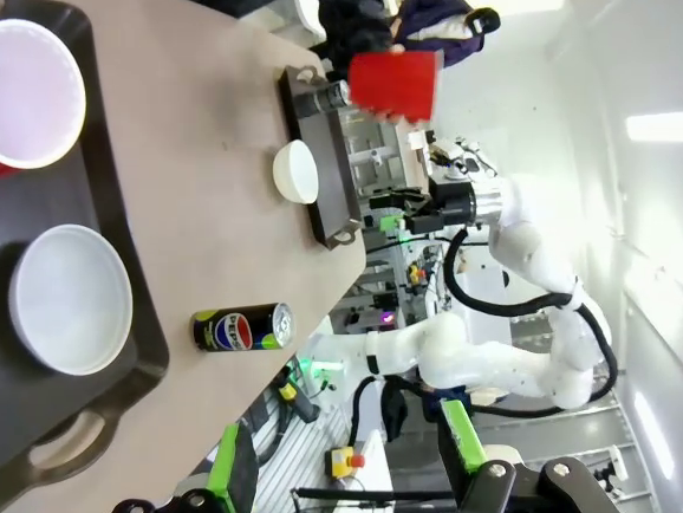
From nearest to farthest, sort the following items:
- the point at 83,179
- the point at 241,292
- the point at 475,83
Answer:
the point at 83,179, the point at 241,292, the point at 475,83

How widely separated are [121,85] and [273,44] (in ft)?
1.983

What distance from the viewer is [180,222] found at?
55.4cm

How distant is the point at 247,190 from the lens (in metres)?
0.763

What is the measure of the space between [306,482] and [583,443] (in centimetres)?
338.3

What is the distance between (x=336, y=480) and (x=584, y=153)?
13.885ft

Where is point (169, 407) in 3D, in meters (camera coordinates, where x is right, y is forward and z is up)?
(-0.210, 0.476, -0.186)

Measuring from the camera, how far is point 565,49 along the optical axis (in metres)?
3.860

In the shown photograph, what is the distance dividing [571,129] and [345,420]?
4284 mm

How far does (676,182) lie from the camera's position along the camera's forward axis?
2532 mm

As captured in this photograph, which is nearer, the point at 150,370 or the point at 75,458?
the point at 75,458

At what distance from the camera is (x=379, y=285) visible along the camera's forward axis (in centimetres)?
304.7

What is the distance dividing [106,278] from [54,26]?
266 mm

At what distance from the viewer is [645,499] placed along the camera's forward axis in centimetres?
262.0

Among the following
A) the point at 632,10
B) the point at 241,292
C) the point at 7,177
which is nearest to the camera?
the point at 7,177

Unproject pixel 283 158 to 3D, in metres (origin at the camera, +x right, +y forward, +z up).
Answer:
(-0.111, 0.806, 0.188)

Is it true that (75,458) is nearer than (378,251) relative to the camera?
Yes

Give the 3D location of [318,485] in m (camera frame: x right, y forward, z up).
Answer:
(-0.060, 1.108, -0.654)

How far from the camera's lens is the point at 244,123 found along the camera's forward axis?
0.771 m

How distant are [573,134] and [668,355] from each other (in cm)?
256.1

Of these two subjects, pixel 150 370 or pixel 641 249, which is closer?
pixel 150 370

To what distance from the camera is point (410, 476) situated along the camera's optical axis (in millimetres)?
2591

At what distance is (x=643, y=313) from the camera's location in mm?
3164
